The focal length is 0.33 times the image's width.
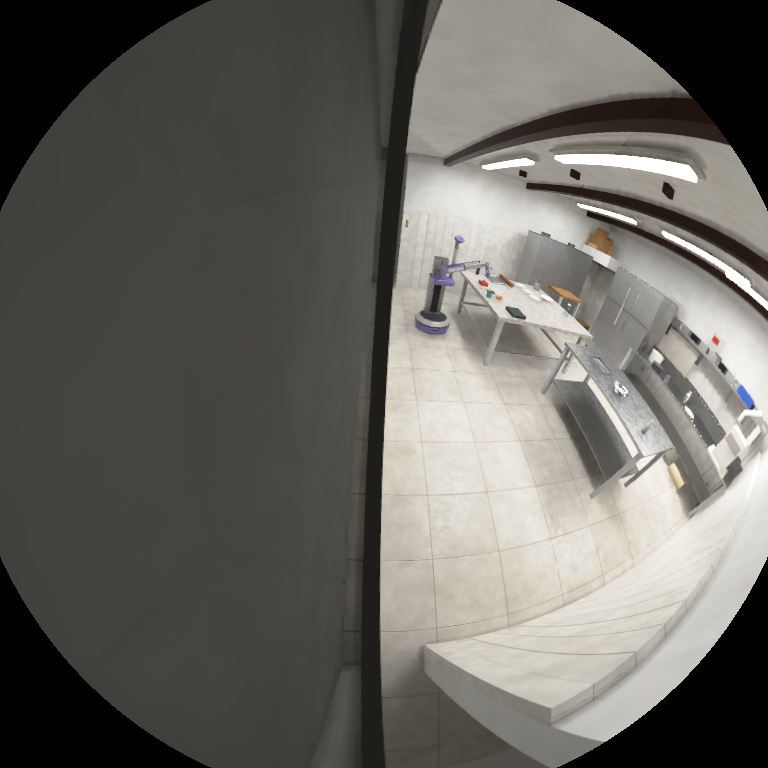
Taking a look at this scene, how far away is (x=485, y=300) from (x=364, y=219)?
7.909ft

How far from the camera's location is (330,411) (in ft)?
2.721

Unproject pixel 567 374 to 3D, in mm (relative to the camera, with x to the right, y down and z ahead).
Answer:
(3296, -171, 3733)

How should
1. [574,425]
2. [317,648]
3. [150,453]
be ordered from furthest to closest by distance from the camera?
[574,425] > [317,648] > [150,453]

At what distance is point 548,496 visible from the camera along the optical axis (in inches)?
81.73

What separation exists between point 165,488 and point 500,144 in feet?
11.162

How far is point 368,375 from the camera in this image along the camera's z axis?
3.267 meters

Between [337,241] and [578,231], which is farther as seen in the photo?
[578,231]

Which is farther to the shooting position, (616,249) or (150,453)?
(616,249)

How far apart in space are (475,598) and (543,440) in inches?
79.01

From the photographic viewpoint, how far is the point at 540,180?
323.7cm

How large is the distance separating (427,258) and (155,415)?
19.735 feet

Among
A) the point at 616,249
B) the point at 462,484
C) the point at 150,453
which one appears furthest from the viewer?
the point at 616,249

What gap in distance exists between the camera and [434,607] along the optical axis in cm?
136.1

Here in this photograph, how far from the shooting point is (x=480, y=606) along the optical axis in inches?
52.78

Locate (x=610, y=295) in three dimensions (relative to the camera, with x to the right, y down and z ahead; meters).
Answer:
(4.926, -1.925, 3.718)

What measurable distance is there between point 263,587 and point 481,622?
2.077m

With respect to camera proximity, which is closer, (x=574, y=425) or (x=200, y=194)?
(x=200, y=194)

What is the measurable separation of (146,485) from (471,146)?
170.95 inches

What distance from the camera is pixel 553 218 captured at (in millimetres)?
4292

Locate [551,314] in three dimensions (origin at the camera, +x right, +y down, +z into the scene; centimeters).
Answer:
(274.0, -113.7, 342.1)

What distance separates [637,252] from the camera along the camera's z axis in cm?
337.6

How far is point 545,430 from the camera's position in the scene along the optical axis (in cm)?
275.1
